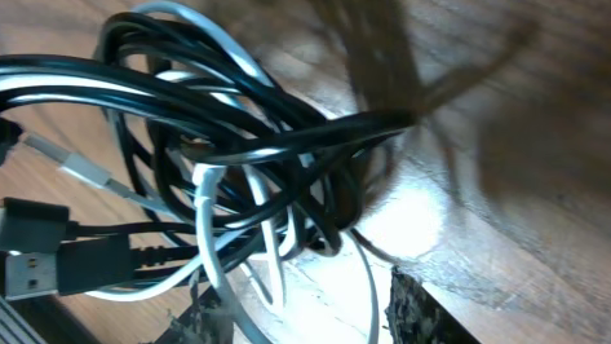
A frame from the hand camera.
<question>Give me the range from the camera to pixel (424, 217).
a. 121 mm
b. 29 mm
c. 59 mm</question>
<answer>a</answer>
<question>farther from camera: pixel (335, 100) or pixel (78, 148)?
a. pixel (78, 148)
b. pixel (335, 100)</question>
<answer>a</answer>
<question>Tell me the distance from the viewpoint to pixel (237, 88).
a. 93 mm
b. 159 mm
c. 55 mm
d. 270 mm</question>
<answer>a</answer>
<question>Where along the depth axis is pixel (304, 212), counting from the camera?
a. 25 mm
b. 50 mm
c. 99 mm
d. 195 mm</question>
<answer>c</answer>
<question>What's the distance from my viewpoint to pixel (264, 182)?
a. 54 mm
b. 31 mm
c. 96 mm</question>
<answer>c</answer>
<question>Give an estimate of the distance between pixel (78, 148) and pixel (304, 212).
a. 150 mm
b. 70 mm</question>
<answer>a</answer>
